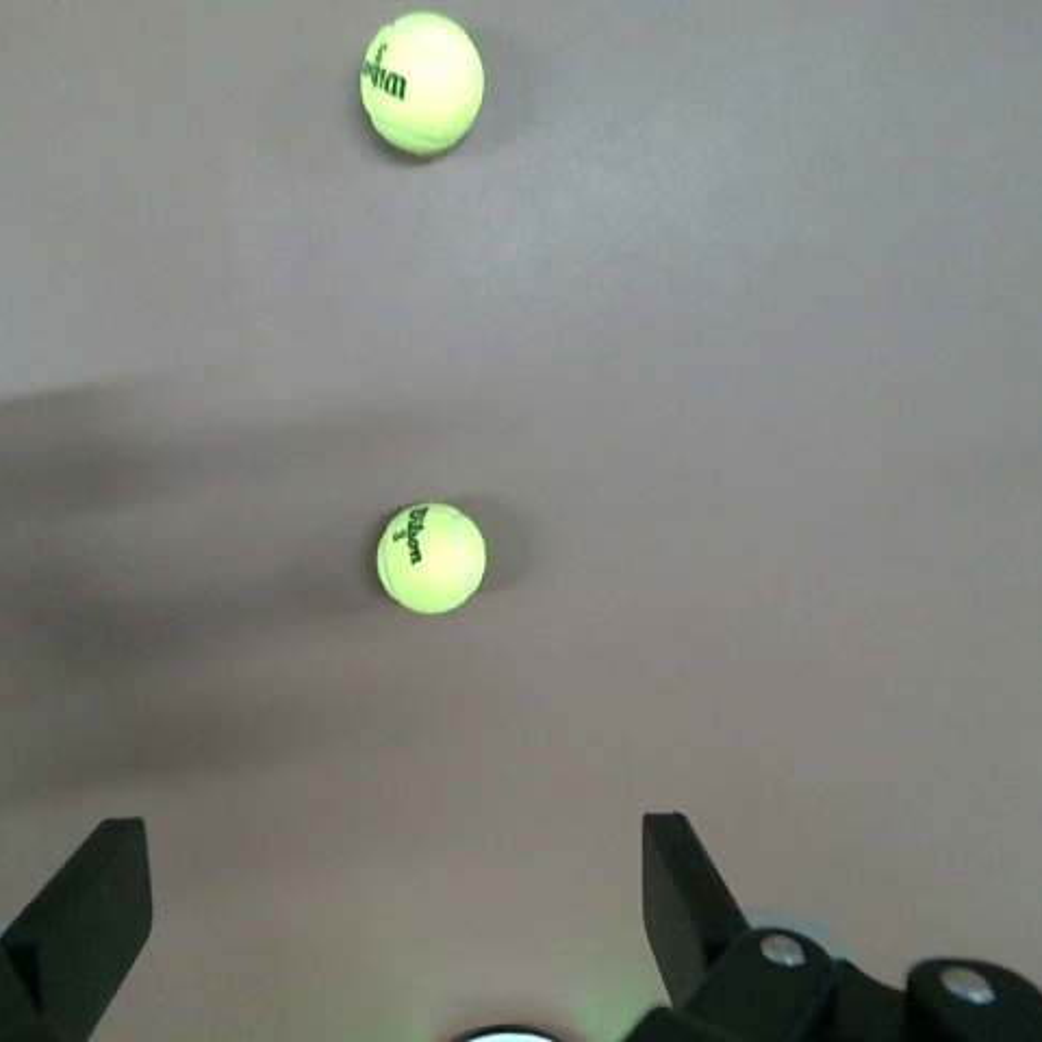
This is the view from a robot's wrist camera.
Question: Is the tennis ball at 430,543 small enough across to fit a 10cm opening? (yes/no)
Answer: yes

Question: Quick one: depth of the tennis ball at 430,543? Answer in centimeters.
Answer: 51.0

